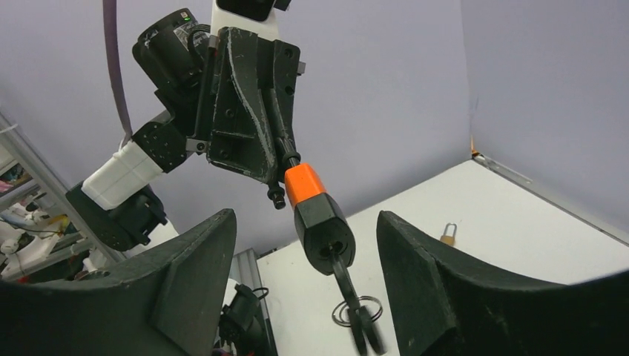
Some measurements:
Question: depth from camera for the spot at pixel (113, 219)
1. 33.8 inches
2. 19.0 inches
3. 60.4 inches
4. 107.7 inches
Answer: 2

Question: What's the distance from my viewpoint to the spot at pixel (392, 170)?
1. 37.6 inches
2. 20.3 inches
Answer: 1

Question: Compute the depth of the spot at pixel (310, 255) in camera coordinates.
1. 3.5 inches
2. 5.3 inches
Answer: 2

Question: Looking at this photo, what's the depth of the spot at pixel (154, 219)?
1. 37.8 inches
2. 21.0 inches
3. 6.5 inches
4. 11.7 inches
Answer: 2

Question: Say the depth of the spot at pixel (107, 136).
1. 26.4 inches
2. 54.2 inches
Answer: 1

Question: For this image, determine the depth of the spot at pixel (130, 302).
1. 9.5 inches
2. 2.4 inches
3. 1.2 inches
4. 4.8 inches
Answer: 2

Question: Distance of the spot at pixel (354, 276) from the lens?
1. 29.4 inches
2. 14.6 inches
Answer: 1

